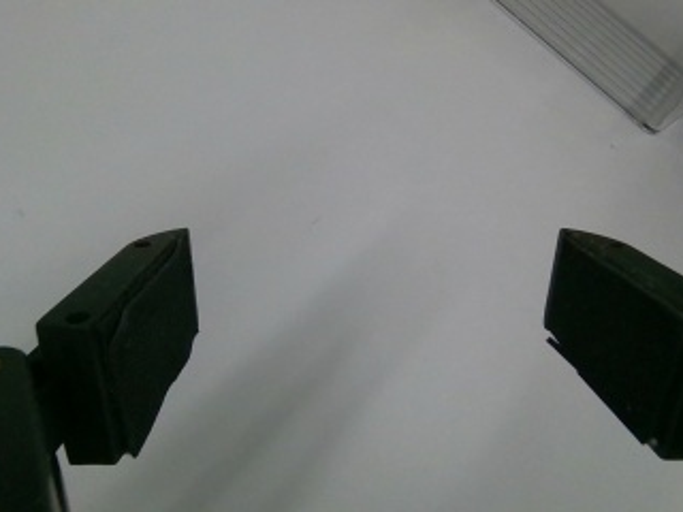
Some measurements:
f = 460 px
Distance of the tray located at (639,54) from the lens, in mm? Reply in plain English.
That's 334 mm.

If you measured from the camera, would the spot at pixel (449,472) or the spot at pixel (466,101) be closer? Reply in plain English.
Closer: the spot at pixel (449,472)

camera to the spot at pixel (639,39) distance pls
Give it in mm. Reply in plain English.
Roughly 344 mm.

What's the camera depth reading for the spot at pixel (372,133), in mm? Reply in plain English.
It's 232 mm away.

